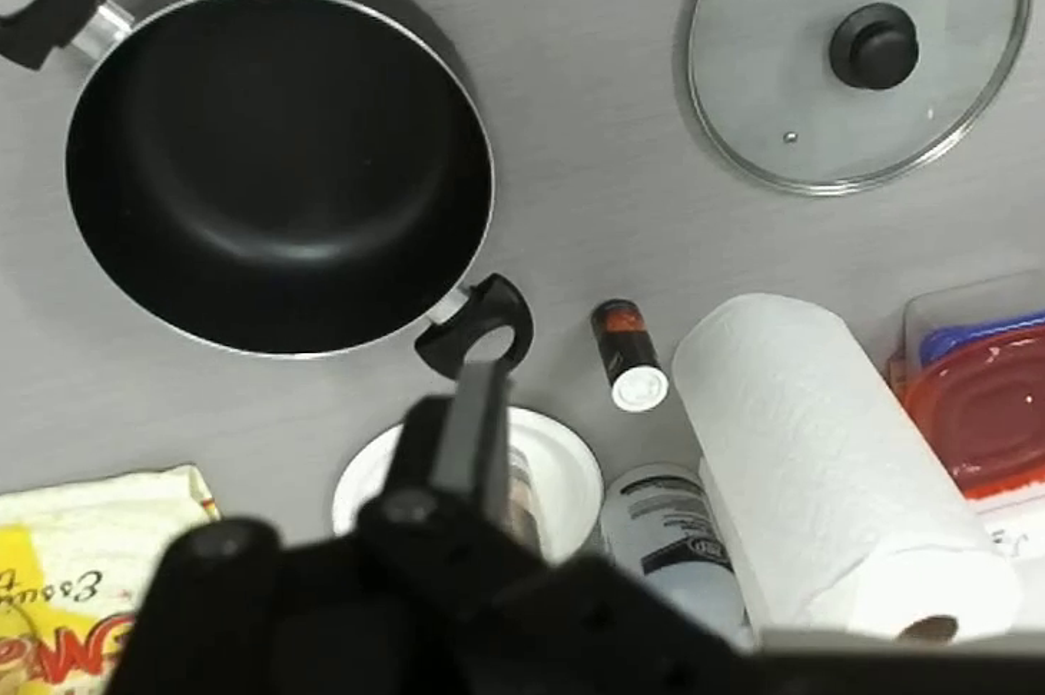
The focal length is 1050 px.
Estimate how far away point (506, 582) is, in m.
0.102
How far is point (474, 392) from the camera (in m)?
0.144
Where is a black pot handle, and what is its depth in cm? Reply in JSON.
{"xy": [23, 35], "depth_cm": 54.0}
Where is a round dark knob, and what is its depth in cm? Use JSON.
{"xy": [875, 35], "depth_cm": 68.8}
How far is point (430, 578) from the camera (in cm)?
10.4
